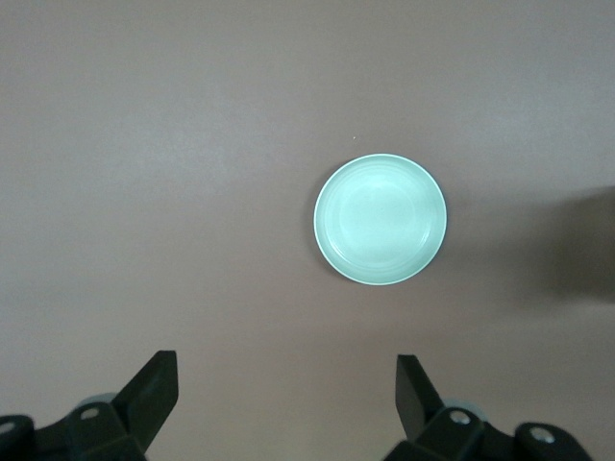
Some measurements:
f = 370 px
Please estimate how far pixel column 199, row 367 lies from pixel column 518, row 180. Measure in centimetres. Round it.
55 cm.
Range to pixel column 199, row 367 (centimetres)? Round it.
58 cm.
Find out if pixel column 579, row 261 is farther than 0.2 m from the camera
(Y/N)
Y.
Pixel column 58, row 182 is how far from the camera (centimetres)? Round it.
55 cm.
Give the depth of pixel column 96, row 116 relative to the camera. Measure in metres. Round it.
0.53 m.
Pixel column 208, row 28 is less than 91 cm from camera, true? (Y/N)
Y.
